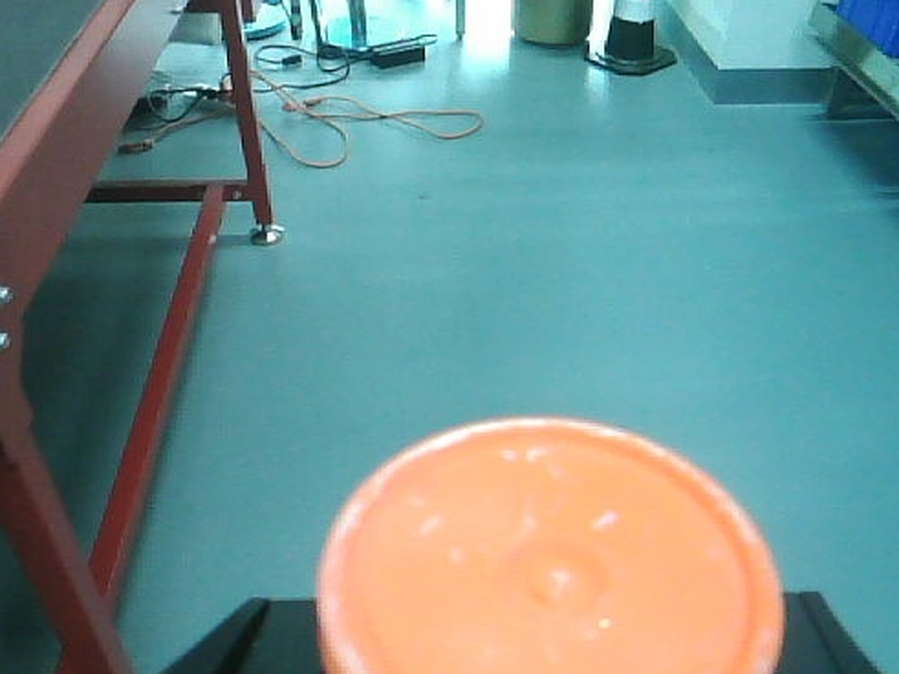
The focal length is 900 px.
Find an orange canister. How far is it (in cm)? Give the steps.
Location: (550, 601)
Edges: (323, 646), (779, 646)
Apparent size = 779 - 323 = 456 px
Real size ≈ 4.9 cm
Distance from the camera = focal length × real size / apparent size = 900 × 4.9 / 456 = 9.7 cm
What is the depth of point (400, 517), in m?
0.109
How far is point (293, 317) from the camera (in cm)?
186.7
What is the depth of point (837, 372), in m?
1.835
